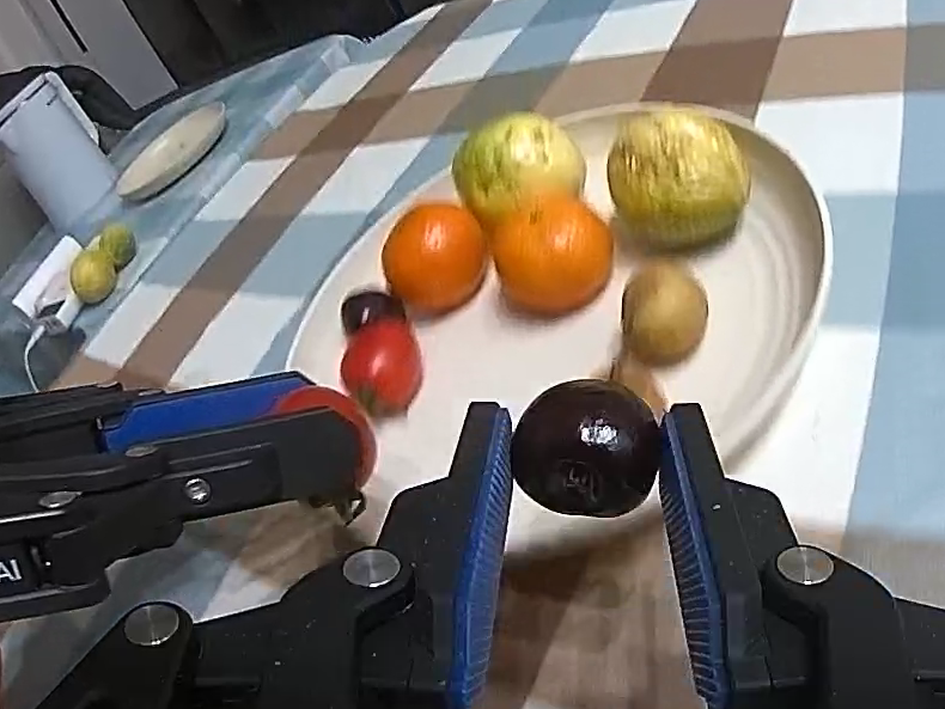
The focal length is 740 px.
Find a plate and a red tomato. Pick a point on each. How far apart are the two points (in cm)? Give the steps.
Plate: pixel (186, 142), depth ~ 89.5 cm
Red tomato: pixel (384, 359), depth ~ 24.3 cm
Gap across the image ~ 51.0 cm
Depth gap = 89.5 - 24.3 = 65.2 cm
Distance = sqrt(gap across the image**2 + depth gap**2) = sqrt(51.0**2 + 65.2**2) = 82.8 cm
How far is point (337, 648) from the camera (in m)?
0.065
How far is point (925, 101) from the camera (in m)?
0.279
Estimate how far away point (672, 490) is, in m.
0.104
